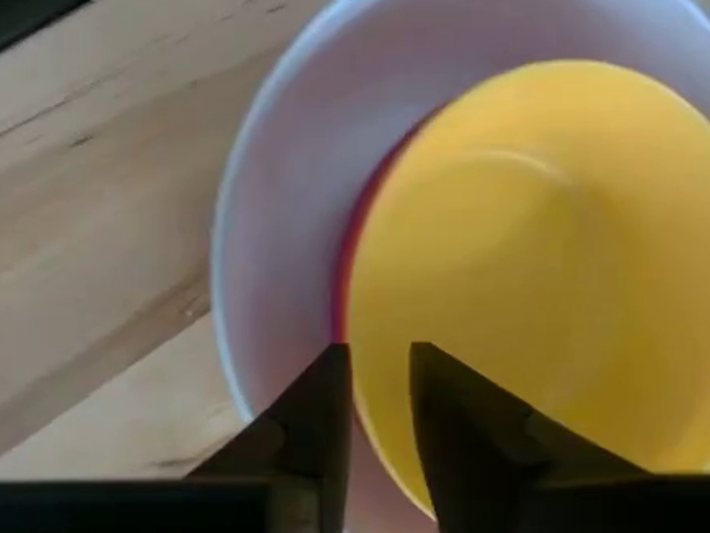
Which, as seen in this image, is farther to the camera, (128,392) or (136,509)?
(128,392)

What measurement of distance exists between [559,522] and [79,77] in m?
0.165

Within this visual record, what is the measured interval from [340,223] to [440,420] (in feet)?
0.311

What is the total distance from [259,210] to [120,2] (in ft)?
0.249

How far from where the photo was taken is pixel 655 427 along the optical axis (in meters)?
0.155

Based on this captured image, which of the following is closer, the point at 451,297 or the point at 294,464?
the point at 294,464

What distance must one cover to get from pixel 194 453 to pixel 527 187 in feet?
0.438

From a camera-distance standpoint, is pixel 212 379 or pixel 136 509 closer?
pixel 136 509

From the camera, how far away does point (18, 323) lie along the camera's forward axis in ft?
0.506

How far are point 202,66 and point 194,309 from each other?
0.248 feet

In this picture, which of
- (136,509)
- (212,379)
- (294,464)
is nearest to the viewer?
(136,509)

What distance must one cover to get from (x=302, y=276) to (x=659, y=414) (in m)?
0.111

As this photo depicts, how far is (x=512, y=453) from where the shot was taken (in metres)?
0.063

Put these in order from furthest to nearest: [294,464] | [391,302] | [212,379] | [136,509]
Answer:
[212,379]
[391,302]
[294,464]
[136,509]

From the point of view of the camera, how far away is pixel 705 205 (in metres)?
0.149

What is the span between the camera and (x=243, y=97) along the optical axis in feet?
0.555

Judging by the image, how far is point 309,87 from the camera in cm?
15.1

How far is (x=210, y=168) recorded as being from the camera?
0.550 feet

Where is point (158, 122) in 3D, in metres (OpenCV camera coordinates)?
(-0.060, -0.044, 0.162)

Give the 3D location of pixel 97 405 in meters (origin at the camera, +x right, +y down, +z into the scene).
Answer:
(-0.080, 0.043, 0.162)

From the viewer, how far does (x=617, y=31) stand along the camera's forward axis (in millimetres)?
154

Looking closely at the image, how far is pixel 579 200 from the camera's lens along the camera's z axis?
16.5cm

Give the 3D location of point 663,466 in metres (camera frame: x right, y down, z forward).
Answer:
(0.084, 0.055, 0.149)
